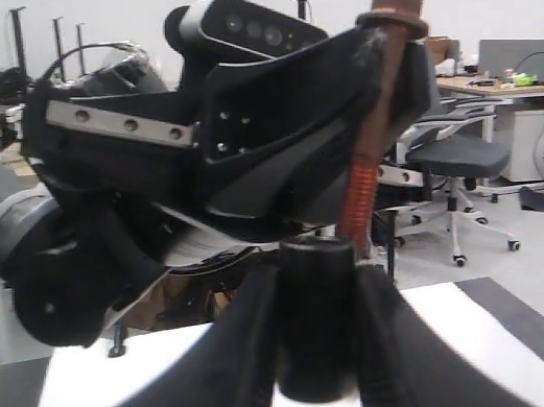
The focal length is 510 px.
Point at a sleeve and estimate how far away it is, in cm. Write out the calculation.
Position in the image: (315, 316)
Edges: (315, 236), (315, 403)
Apparent span = 403 - 236 = 167 px
Physical span ≈ 3.5 cm
Distance from the camera = focal length * physical span / apparent span = 510 * 3.5 / 167 = 10.7 cm
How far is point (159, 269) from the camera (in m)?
0.272
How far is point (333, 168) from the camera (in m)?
0.164
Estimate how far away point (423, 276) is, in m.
2.455
